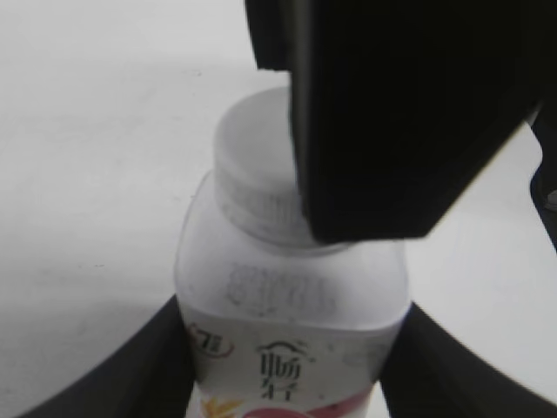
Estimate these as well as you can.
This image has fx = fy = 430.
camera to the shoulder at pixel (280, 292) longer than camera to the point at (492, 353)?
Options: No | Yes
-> No
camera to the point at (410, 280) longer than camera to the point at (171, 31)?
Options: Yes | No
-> No
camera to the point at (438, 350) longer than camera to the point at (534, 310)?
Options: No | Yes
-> No
